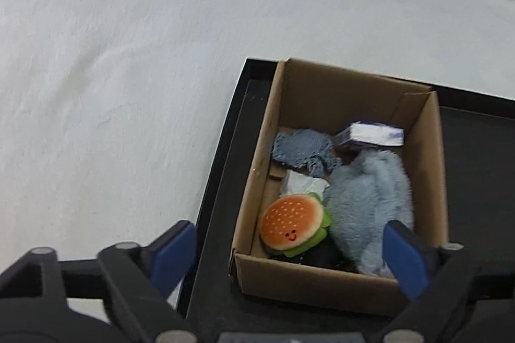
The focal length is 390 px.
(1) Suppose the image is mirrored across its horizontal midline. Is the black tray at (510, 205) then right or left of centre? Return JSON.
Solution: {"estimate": "right"}
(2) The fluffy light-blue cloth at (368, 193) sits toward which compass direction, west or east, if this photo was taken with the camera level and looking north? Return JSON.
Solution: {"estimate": "east"}
